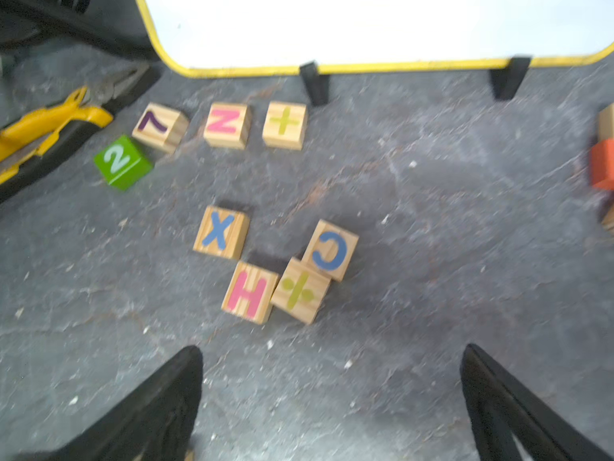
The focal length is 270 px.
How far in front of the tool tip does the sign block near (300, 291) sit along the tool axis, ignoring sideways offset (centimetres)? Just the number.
7
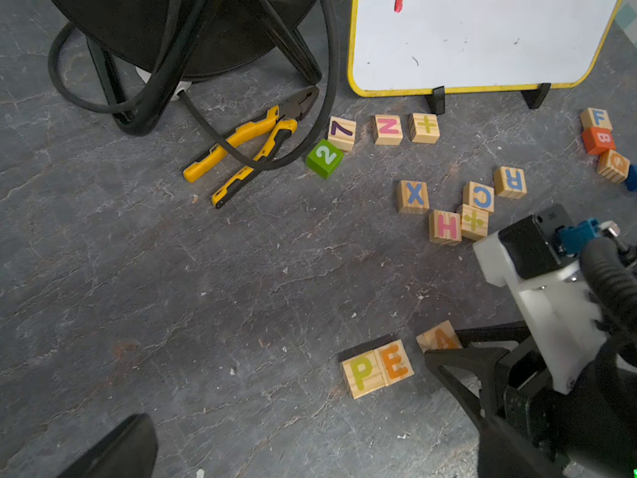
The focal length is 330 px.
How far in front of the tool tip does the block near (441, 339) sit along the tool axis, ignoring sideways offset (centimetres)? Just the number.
18
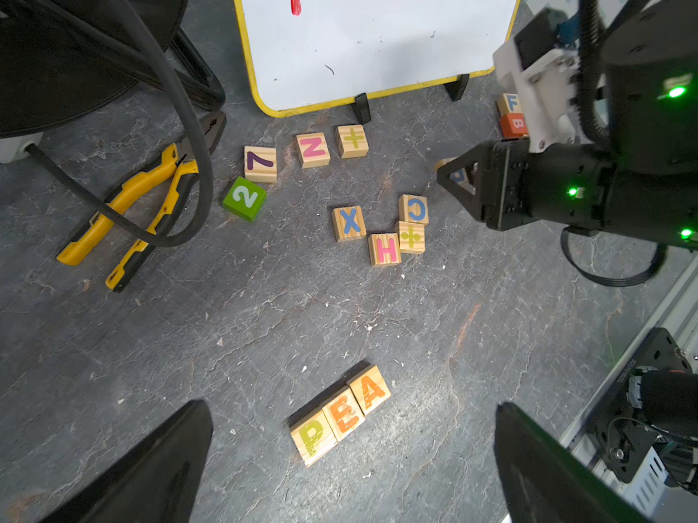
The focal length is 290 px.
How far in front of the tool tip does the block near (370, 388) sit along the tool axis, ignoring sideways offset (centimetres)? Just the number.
12
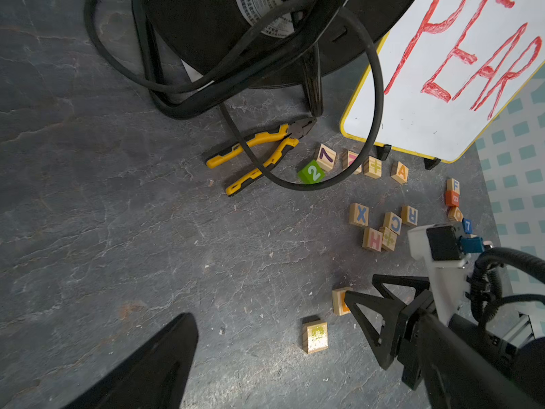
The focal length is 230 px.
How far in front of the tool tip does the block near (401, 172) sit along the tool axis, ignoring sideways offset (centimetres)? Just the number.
35
